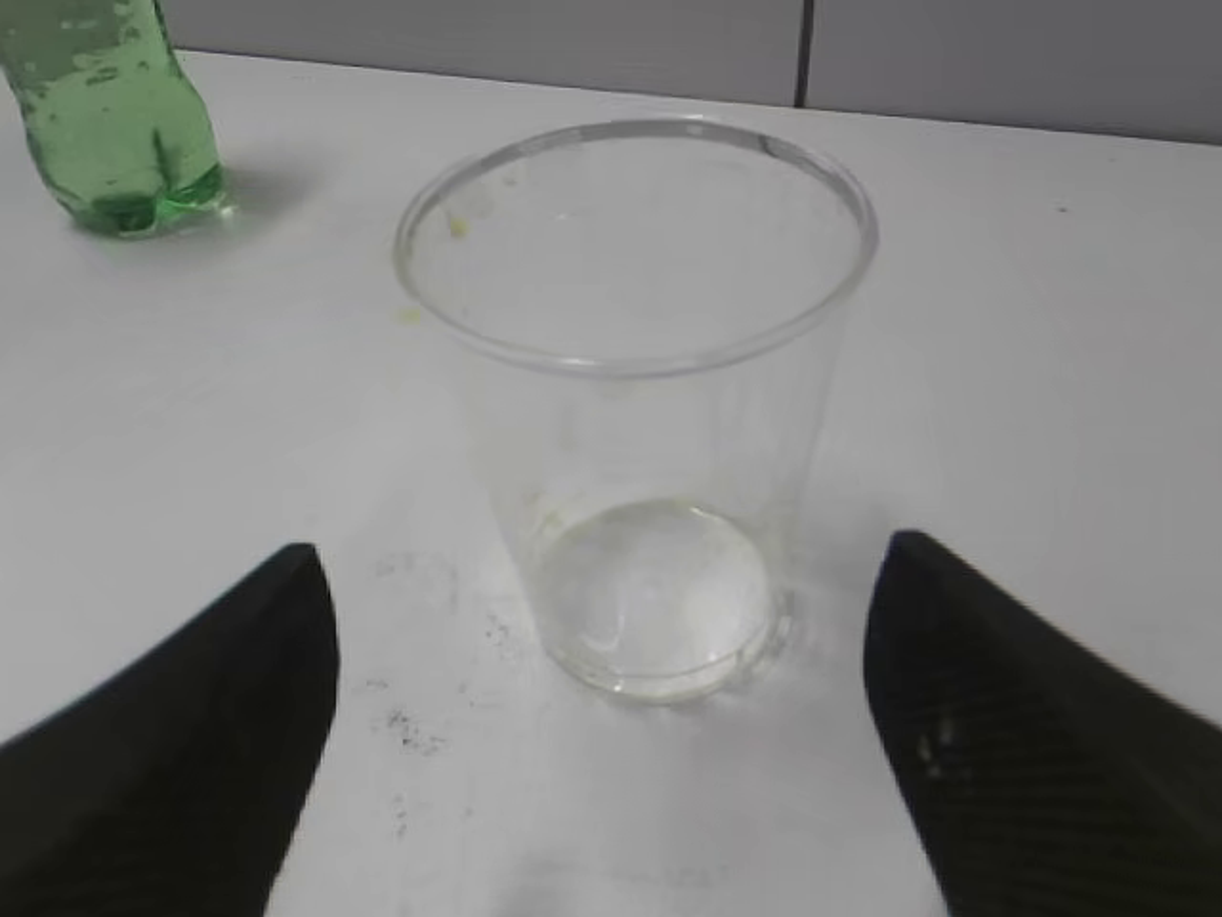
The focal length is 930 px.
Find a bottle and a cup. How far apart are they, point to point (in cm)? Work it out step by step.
Bottle: at (111, 109), depth ~ 31.4 cm
Cup: at (642, 281), depth ~ 20.4 cm
Offset across the image ~ 18.8 cm
Depth offset = 31.4 - 20.4 = 11.0 cm
Distance = sqrt(offset across the image**2 + depth offset**2) = sqrt(18.8**2 + 11.0**2) = 21.8 cm
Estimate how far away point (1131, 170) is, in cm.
32.4
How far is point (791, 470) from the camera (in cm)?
22.7
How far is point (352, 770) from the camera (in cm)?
17.9
